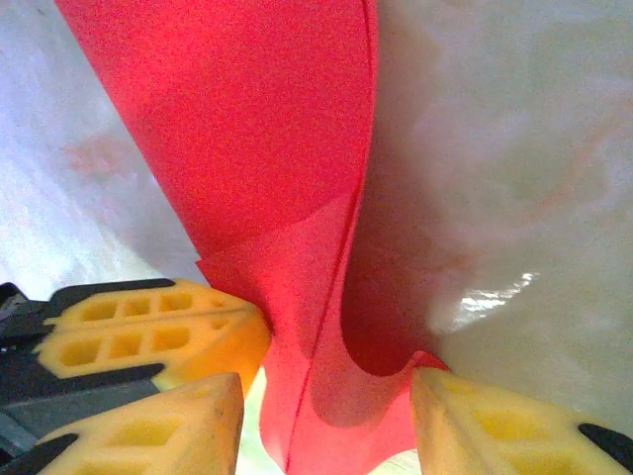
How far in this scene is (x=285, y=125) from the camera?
0.303ft

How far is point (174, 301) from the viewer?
133 mm

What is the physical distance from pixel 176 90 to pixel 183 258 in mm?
69

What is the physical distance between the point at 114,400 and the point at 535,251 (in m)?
0.10

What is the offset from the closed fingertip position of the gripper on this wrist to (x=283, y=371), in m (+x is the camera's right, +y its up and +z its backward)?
(-0.015, -0.011, -0.045)

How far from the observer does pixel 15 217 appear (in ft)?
1.09

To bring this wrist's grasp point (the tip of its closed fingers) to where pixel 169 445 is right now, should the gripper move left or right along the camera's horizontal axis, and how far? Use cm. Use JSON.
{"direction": "left", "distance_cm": 2.6}

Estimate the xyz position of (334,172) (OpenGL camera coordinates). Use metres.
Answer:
(0.004, 0.015, -0.089)

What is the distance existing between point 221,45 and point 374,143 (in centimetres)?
4.8

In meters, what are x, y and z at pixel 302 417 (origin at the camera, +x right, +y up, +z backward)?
(-0.006, -0.064, -0.138)

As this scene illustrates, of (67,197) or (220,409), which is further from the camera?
(67,197)

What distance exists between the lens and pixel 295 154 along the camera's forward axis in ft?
0.31

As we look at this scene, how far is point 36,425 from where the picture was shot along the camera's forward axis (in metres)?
0.10

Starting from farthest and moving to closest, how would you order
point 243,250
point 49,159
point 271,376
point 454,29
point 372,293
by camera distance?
point 49,159, point 271,376, point 243,250, point 372,293, point 454,29

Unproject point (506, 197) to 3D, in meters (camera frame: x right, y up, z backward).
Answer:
(0.033, 0.007, -0.067)

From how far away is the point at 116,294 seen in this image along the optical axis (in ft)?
0.43

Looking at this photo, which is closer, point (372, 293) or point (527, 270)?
point (527, 270)

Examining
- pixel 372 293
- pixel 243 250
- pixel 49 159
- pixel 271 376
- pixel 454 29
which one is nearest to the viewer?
pixel 454 29

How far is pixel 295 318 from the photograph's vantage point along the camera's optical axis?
0.12 metres

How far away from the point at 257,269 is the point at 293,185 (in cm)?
3.7

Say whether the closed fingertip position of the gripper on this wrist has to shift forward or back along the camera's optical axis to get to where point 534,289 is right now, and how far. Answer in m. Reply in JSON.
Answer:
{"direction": "back", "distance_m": 0.022}

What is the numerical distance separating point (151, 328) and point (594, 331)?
0.11 m

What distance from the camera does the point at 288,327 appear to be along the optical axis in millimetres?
126

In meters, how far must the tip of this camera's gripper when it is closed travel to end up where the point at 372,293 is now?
0.03

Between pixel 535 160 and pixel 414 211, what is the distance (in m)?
0.03

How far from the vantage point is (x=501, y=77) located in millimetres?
60
